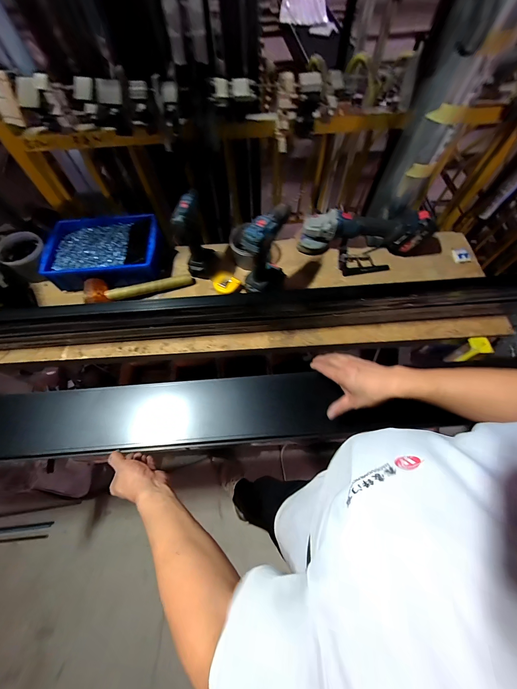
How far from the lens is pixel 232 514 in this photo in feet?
4.232

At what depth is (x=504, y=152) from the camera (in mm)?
848

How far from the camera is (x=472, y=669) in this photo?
118mm

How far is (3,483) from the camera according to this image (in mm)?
1199

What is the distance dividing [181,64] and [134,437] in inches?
36.49

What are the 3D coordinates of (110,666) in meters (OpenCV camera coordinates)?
(-0.627, 1.367, 1.122)

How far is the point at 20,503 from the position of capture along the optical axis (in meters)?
1.315

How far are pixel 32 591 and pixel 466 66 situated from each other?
2.273m

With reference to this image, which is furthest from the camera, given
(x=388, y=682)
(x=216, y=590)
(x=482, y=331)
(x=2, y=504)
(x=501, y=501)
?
(x=2, y=504)

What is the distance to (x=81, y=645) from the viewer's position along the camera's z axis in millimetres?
1136

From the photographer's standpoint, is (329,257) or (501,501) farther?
(329,257)

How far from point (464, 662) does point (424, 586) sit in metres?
0.033

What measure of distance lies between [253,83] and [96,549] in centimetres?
187.4

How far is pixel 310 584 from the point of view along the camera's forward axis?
215 millimetres

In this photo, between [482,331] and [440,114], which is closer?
[440,114]

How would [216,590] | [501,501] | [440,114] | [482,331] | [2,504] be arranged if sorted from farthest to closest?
[2,504] > [482,331] > [440,114] > [216,590] > [501,501]

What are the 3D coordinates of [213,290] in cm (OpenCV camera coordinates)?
(-12.8, -15.5, 75.5)

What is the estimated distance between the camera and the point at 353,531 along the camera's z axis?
21.5cm

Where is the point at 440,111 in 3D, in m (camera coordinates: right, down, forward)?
(0.372, -0.477, 0.540)

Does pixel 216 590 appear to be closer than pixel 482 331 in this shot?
Yes

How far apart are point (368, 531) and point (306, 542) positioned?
0.993 feet

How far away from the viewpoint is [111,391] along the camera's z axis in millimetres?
613

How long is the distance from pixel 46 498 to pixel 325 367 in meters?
1.590
